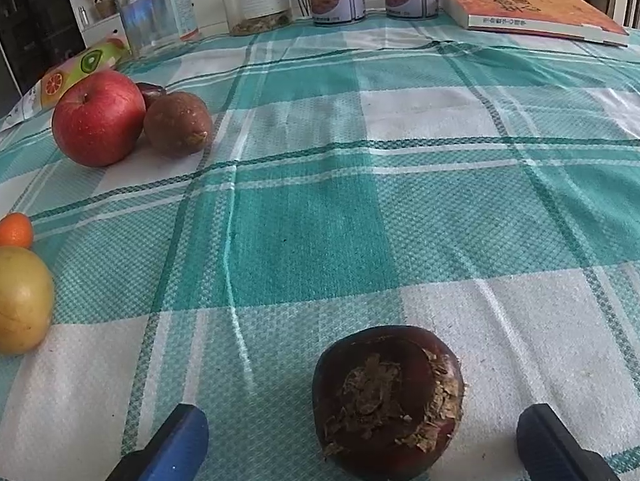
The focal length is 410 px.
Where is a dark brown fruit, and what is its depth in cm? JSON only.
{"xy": [388, 388], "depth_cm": 9.7}
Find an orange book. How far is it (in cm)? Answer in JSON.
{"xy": [478, 6], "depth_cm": 34.2}
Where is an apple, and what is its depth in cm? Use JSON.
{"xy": [96, 124], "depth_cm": 19.9}
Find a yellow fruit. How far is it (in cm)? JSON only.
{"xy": [8, 289], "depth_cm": 12.2}
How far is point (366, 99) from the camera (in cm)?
24.7
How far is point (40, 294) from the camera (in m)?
0.137
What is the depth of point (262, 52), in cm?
33.6
